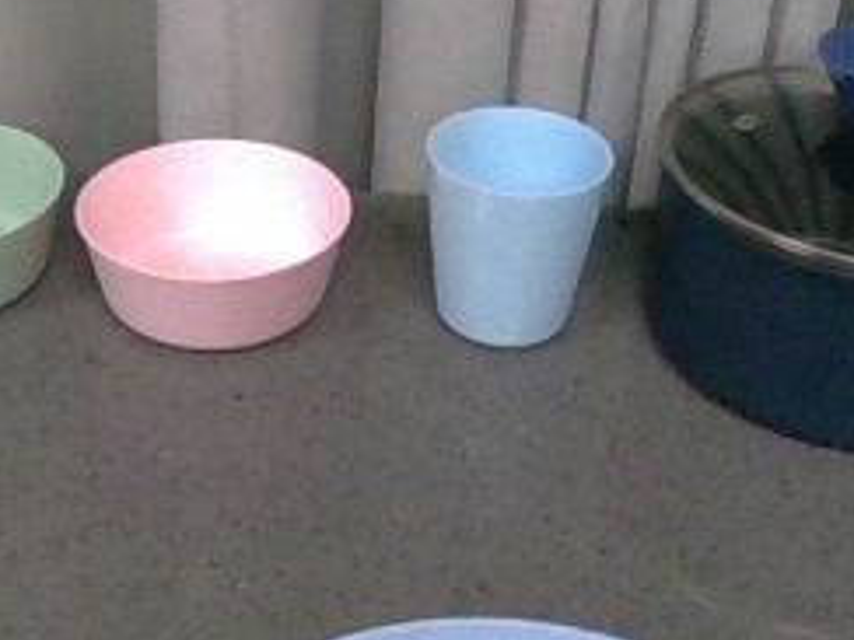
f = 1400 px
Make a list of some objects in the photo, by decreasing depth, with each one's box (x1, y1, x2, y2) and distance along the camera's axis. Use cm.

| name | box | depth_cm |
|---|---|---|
| pink bowl | [77, 140, 354, 350] | 64.5 |
| light blue cup | [427, 105, 616, 346] | 54.3 |

